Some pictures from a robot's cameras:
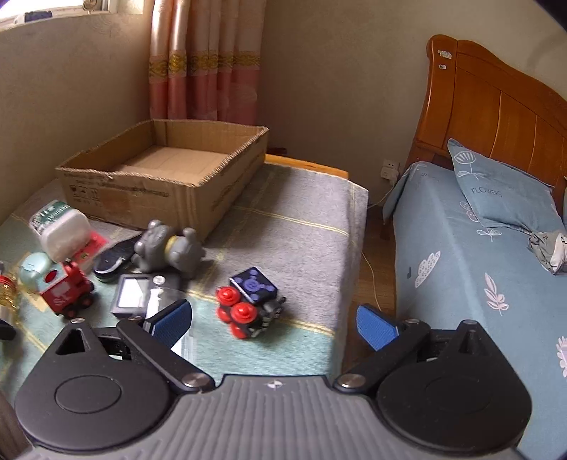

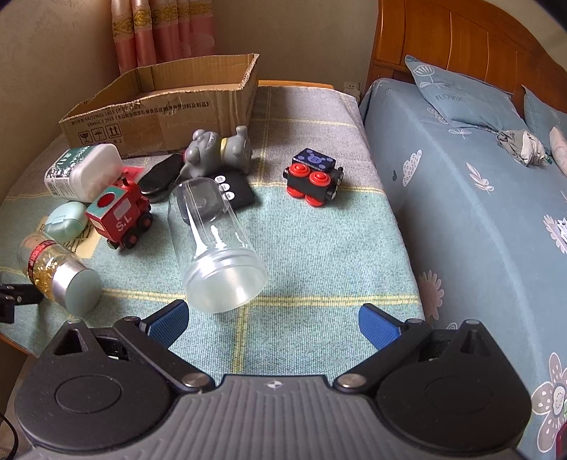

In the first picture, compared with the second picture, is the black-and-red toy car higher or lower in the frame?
lower

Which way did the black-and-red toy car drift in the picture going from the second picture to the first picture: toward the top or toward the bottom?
toward the bottom

